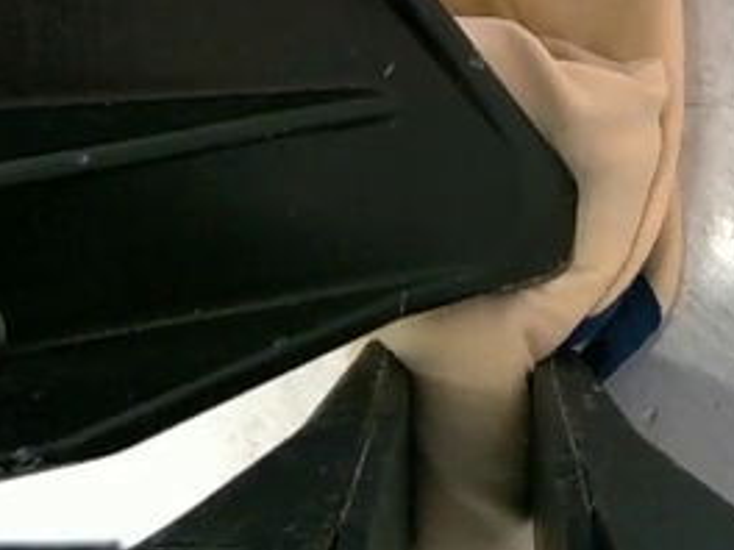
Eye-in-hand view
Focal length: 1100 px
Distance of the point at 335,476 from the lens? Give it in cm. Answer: 9.7
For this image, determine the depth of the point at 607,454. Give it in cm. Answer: 10.0
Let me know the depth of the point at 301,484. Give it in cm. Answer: 9.5
